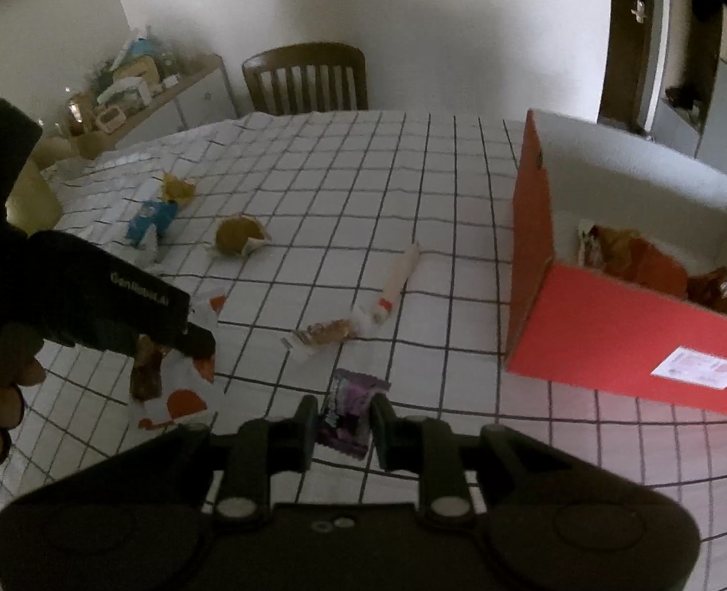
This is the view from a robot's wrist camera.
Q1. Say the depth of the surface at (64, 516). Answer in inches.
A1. The surface at (64, 516) sits about 1.5 inches away.

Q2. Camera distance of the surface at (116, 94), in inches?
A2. About 28.8 inches.

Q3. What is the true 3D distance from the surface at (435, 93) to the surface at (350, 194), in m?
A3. My estimate is 0.907 meters.

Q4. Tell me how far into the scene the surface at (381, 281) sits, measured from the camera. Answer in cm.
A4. Looks like 30.7 centimeters.

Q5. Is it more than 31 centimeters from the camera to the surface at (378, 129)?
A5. Yes.

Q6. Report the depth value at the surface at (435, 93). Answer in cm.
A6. Roughly 106.0 centimeters.

